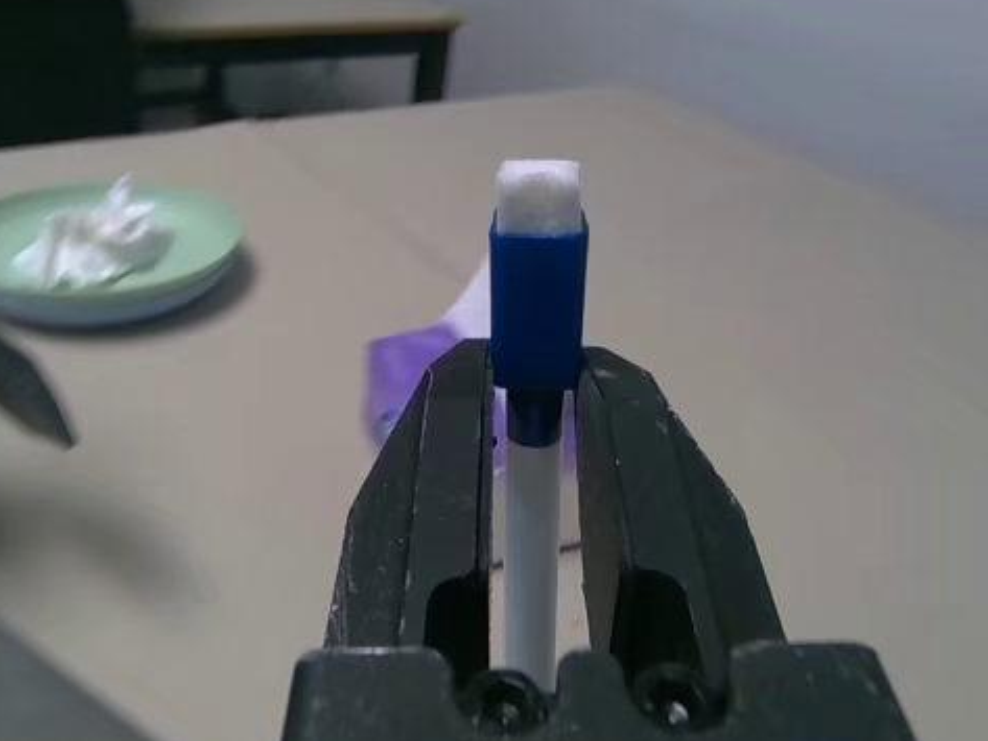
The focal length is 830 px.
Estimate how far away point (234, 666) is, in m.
0.335
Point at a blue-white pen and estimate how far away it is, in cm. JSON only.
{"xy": [542, 234], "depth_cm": 10.6}
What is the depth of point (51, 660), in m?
0.298
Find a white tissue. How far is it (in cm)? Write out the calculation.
Position in the image: (95, 245)
Edge pixels: (31, 278), (151, 214)
Apparent size = √((151 - 31)² + (278 - 214)²) = 136 px
True size ≈ 9.1 cm
Depth = focal length · true size / apparent size = 830 · 9.1 / 136 = 55.5 cm
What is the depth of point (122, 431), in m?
0.450
